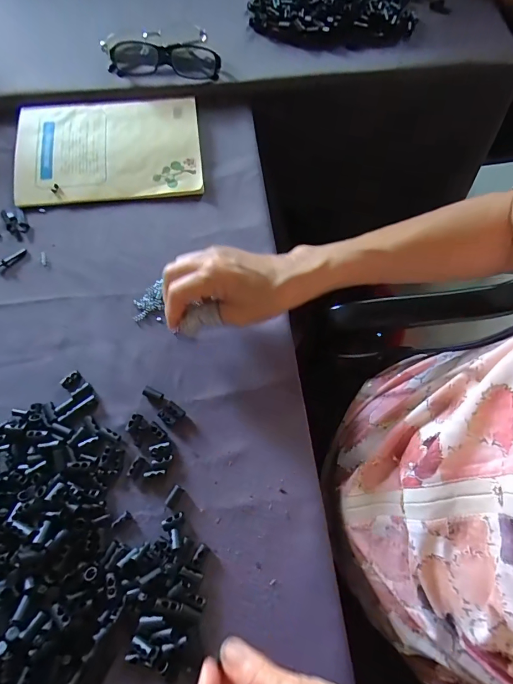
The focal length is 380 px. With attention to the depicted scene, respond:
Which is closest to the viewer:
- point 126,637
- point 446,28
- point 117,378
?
point 126,637

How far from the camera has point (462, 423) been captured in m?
0.248

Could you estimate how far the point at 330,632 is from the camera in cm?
28.3

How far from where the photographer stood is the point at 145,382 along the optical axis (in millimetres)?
360

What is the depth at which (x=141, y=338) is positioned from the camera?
37.6 centimetres

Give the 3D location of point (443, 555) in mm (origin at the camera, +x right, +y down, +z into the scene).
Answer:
(126, 144, 259)

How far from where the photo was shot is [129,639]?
0.285 meters

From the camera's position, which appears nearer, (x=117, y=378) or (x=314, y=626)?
(x=314, y=626)

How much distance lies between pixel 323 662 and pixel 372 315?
1.030 feet

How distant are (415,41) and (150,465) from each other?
0.621m

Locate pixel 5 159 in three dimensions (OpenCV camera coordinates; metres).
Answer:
(-0.295, -0.214, 0.451)

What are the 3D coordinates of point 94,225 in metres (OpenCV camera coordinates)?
(-0.181, -0.129, 0.428)

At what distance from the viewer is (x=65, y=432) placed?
0.338 meters

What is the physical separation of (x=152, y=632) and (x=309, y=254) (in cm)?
31.7

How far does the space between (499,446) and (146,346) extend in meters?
0.297

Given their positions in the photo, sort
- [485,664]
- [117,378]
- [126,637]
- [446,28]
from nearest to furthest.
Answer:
[485,664] < [126,637] < [117,378] < [446,28]

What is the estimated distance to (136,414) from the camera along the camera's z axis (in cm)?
34.2

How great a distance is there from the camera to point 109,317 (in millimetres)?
383

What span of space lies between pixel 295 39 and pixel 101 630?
2.225ft

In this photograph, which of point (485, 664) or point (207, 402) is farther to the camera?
point (207, 402)

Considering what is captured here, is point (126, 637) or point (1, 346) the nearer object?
point (126, 637)

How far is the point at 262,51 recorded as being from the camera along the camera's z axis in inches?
20.41

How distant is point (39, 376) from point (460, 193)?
0.760 meters
